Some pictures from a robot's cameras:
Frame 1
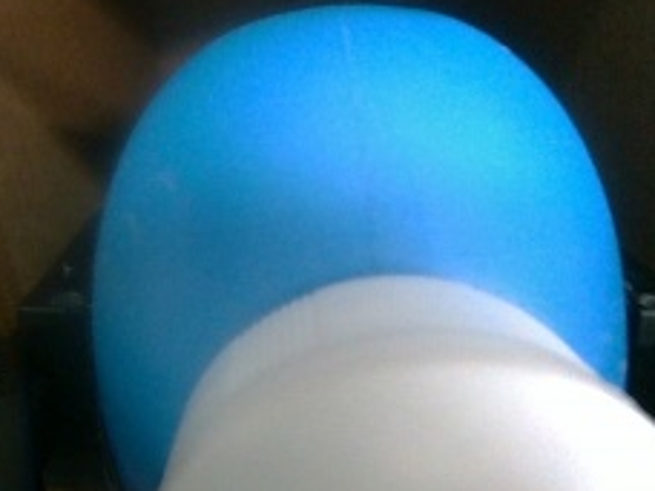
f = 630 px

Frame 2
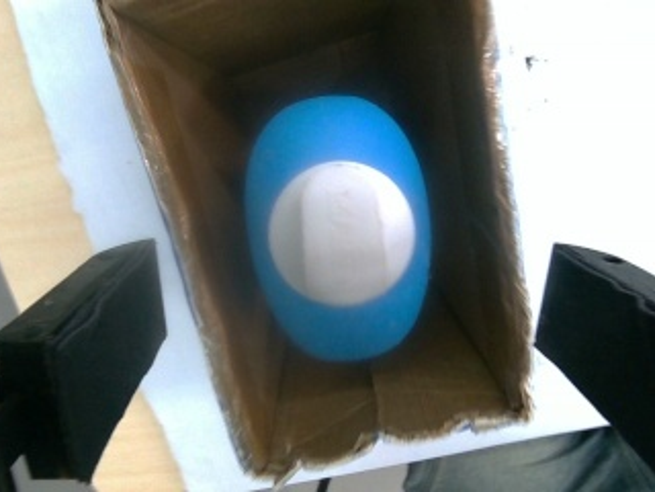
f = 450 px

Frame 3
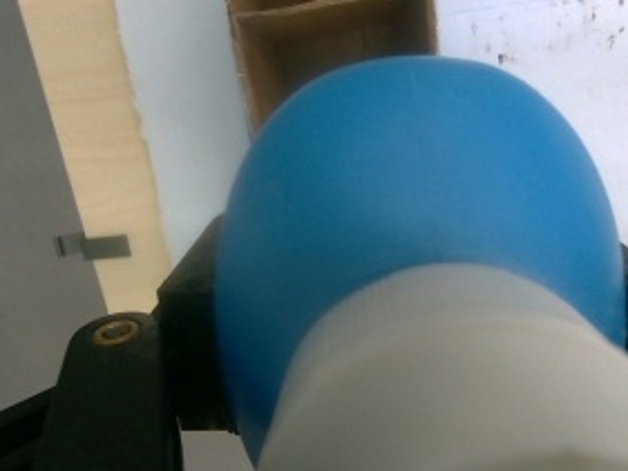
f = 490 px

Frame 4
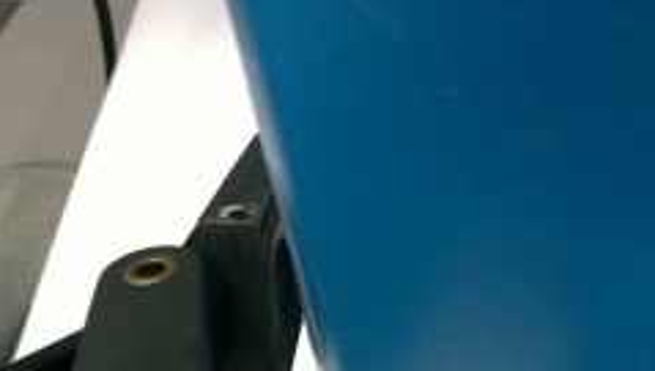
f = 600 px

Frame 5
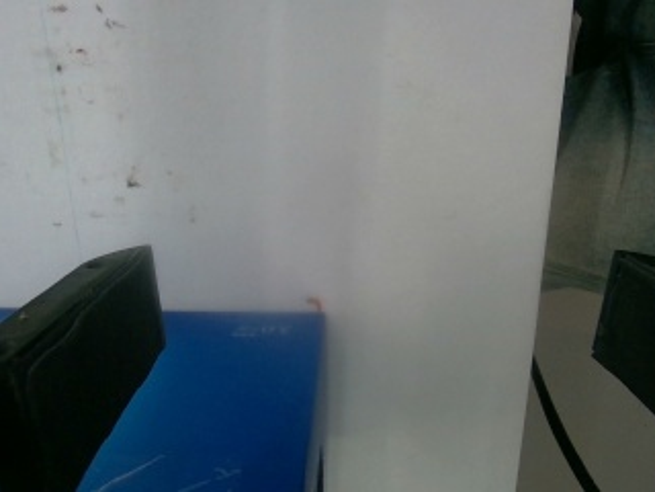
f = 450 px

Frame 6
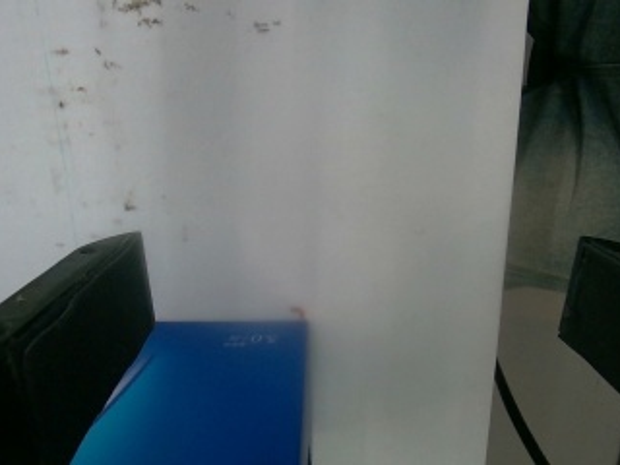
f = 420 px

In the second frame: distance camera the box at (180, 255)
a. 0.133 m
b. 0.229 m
a
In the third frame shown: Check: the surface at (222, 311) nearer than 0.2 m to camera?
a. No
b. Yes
b
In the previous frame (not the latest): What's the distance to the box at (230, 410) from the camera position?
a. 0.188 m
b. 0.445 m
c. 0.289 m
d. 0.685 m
a
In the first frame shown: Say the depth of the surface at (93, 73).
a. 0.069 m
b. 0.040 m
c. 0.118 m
c
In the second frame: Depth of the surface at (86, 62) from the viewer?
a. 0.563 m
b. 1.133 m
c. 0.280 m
c
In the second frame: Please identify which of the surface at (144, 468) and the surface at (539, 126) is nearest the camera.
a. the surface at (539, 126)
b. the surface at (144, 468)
a
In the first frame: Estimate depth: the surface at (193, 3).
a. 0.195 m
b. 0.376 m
a
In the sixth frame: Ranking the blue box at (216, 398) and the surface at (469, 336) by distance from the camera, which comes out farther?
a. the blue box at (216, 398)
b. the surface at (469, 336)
b
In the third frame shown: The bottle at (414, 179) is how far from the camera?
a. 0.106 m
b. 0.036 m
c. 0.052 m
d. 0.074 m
d
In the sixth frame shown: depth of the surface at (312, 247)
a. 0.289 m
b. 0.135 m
a
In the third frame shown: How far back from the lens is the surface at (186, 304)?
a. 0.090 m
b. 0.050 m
a
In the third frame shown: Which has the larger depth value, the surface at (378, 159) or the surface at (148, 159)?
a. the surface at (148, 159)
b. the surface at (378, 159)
a
